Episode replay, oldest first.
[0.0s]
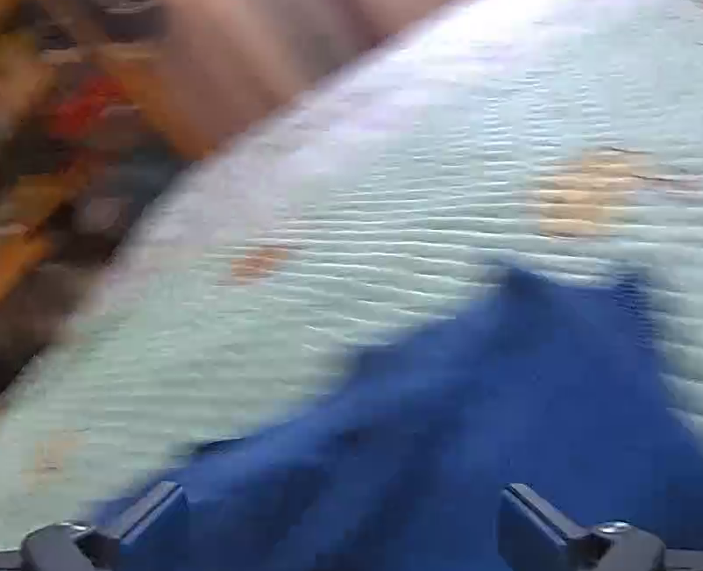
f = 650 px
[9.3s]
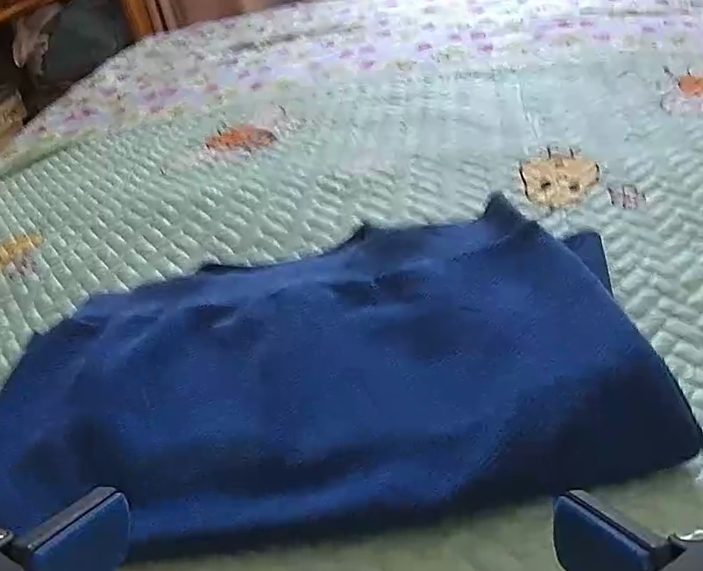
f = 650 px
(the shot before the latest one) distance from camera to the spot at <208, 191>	101.3 cm
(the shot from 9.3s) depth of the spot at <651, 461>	29.0 cm
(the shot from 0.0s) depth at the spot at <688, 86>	34.3 cm
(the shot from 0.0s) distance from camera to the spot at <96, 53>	205.8 cm
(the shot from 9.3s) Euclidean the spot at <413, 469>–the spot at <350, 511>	3.7 cm
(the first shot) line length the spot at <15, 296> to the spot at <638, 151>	193.9 cm
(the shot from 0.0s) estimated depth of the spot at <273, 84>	226.6 cm
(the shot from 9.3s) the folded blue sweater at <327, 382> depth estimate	37.8 cm
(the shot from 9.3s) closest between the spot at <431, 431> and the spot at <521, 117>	The spot at <431, 431>
